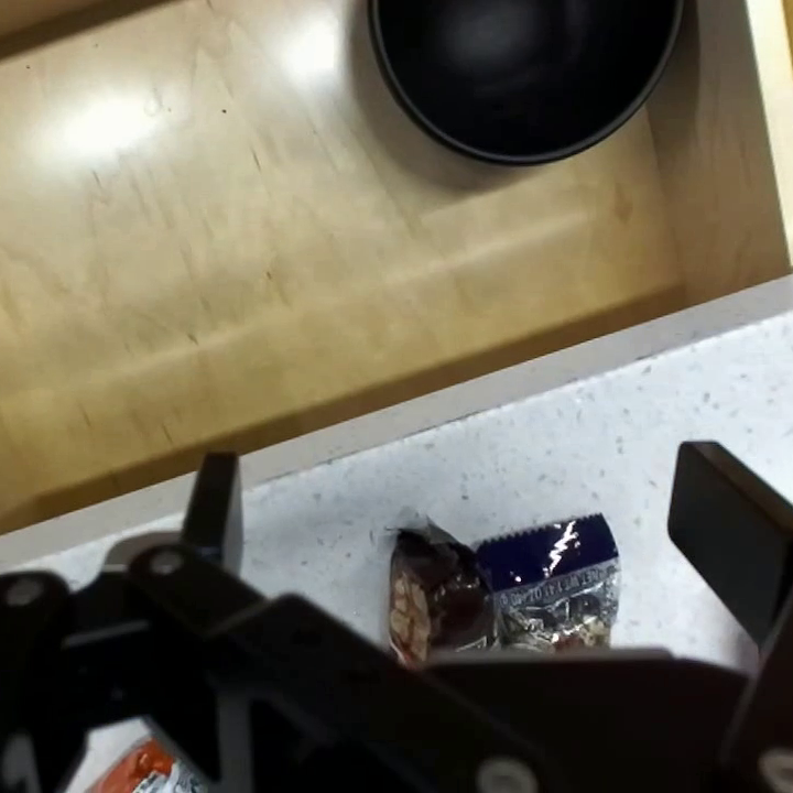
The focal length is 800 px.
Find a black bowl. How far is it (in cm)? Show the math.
Pixel: (530, 110)
Opposite edges: (387, 83), (655, 83)
Apparent size = 655 − 387 = 268 px
True size ≈ 10.6 cm
Depth = focal length × true size ÷ apparent size = 800 × 10.6 ÷ 268 = 31.6 cm
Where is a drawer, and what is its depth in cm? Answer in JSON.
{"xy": [254, 253], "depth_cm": 38.6}
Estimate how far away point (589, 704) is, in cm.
8.7
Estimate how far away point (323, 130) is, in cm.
37.3
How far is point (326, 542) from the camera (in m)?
0.26
